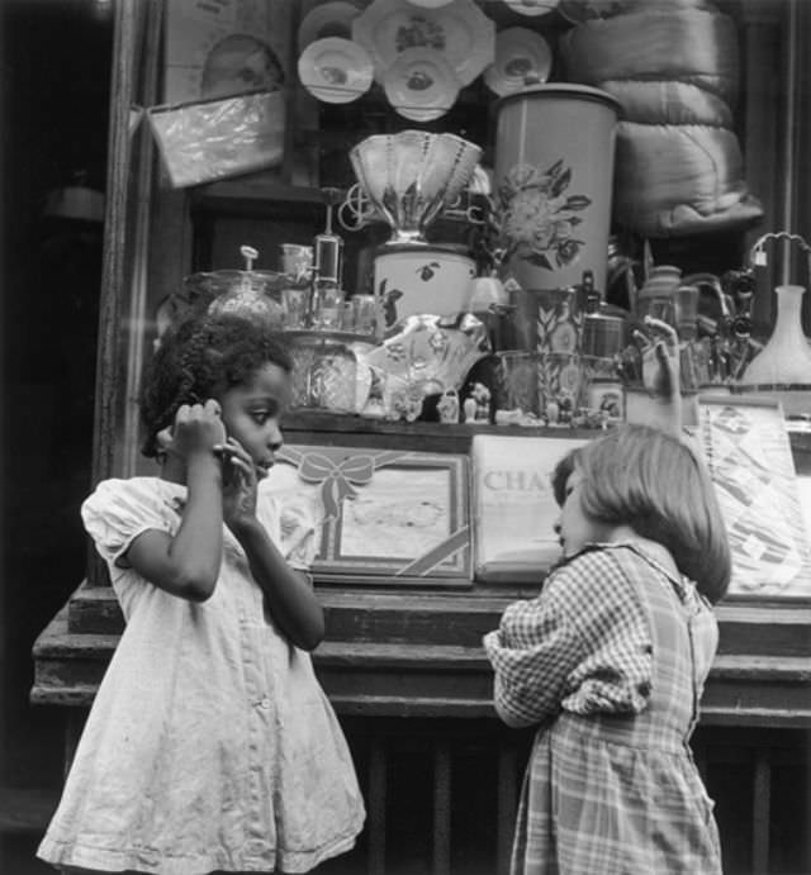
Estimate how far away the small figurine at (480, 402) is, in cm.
309.2
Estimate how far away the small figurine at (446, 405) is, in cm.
298.8
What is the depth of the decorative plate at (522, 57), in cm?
412.1
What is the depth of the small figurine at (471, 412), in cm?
301.6
